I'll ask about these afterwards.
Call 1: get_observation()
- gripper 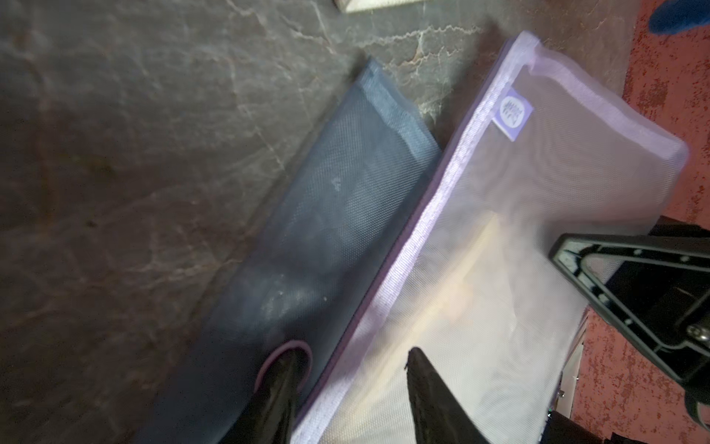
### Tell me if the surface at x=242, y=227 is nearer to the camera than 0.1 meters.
yes

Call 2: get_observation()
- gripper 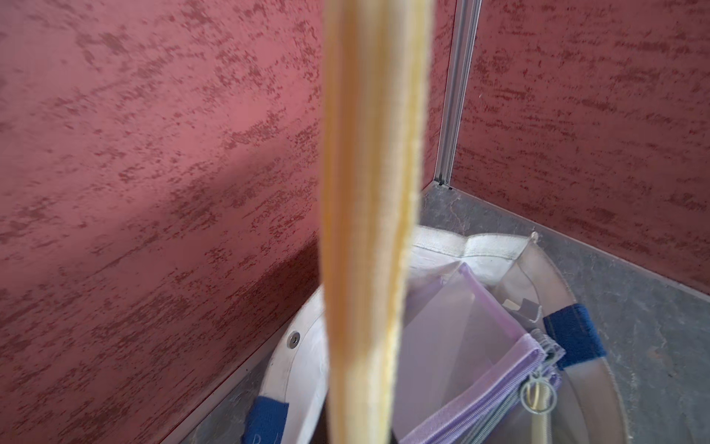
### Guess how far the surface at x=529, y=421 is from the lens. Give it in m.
0.178 meters

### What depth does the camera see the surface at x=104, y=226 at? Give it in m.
0.215 meters

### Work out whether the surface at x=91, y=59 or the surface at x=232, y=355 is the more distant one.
the surface at x=232, y=355

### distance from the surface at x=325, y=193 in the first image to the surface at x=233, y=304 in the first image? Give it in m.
0.048 meters

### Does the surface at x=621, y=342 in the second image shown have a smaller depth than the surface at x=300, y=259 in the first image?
no

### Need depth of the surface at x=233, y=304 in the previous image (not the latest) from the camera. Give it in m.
0.082 meters

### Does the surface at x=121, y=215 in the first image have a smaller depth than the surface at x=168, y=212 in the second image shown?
yes

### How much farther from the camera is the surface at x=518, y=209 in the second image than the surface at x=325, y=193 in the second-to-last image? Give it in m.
0.527 meters

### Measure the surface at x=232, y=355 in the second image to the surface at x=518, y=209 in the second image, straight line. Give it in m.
0.689 meters

